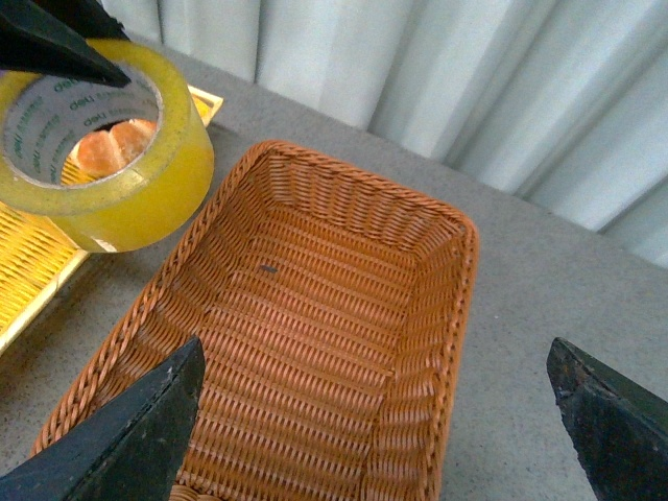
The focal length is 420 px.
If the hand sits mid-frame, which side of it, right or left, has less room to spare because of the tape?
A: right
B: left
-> B
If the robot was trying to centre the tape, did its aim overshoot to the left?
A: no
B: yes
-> A
